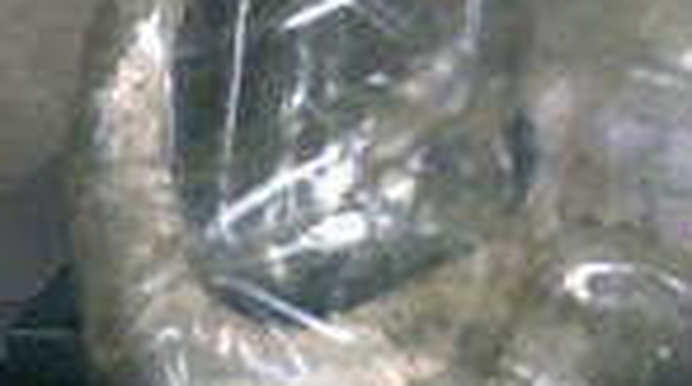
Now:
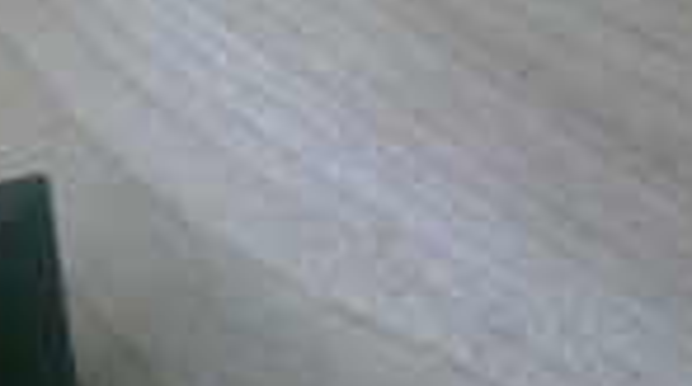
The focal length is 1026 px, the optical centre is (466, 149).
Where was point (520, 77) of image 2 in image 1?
out of view
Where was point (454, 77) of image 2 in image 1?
out of view
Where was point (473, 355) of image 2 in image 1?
out of view
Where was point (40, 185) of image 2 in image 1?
out of view
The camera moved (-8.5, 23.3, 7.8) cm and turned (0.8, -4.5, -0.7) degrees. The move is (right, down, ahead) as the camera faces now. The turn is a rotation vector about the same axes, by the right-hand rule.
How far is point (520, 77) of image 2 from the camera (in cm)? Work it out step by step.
Same point in image 1: out of view, so can't triangulate
Estimated depth: about 10.7 cm
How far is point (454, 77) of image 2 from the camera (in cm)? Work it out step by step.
Same point in image 1: out of view, so can't triangulate
Estimated depth: about 10.7 cm
